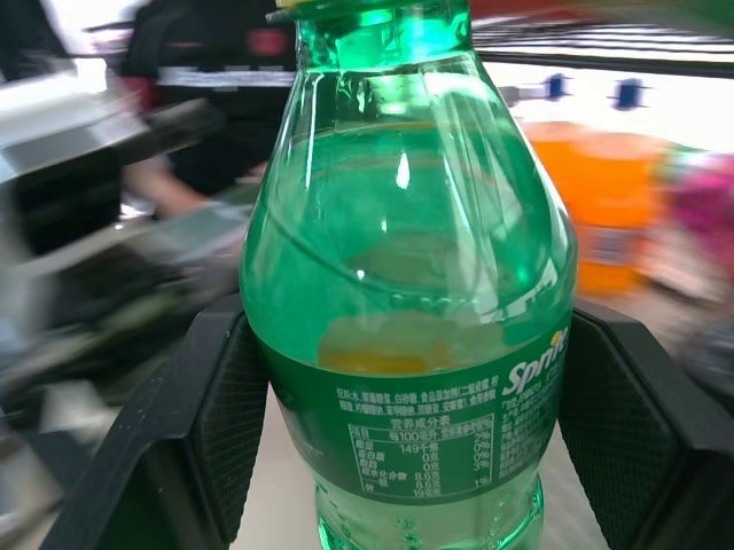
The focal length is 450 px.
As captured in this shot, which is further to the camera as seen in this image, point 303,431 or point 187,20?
point 187,20

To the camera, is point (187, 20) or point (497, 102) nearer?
point (497, 102)

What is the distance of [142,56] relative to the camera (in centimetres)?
87.6

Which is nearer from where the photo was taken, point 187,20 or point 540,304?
point 540,304

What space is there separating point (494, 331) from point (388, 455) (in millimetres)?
25

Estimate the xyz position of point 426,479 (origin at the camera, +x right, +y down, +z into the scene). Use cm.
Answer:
(0.9, 3.1, 6.9)

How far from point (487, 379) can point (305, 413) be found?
2.8cm

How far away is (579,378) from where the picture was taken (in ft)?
0.255

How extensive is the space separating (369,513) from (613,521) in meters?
0.039

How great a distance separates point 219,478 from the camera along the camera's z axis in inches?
2.46

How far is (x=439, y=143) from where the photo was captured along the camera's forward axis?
0.067m

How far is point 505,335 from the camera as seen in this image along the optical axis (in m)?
0.061

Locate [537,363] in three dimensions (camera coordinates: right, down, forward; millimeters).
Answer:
(25, 13, 65)

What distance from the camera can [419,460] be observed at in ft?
0.219

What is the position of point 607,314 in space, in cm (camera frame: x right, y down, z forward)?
(4.1, 0.7, 7.6)

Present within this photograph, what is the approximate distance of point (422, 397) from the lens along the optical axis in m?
0.061

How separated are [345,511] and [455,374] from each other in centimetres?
4.1

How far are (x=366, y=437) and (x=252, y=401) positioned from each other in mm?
21

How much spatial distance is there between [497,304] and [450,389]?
0.043 ft

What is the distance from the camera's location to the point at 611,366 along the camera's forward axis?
2.70 inches

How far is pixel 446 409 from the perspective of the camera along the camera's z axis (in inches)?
2.44
